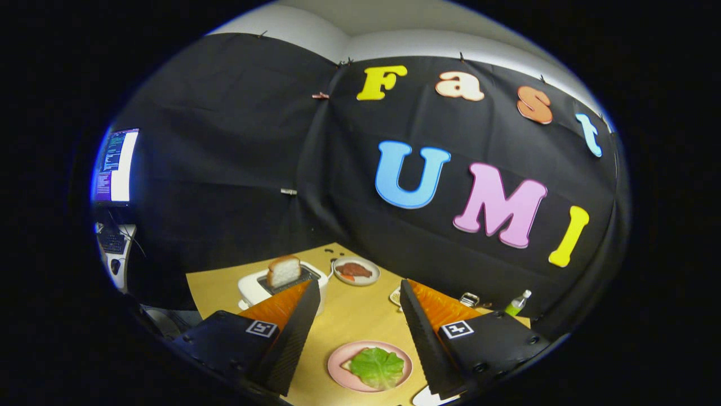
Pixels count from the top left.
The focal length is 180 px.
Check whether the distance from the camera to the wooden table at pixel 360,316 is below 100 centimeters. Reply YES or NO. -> YES
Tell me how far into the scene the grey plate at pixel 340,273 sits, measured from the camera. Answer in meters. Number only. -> 0.670
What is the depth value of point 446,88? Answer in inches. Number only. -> 24.1
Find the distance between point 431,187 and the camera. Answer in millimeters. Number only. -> 702
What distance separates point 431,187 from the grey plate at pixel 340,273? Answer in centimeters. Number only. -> 52.5
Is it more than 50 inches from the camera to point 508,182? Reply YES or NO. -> NO
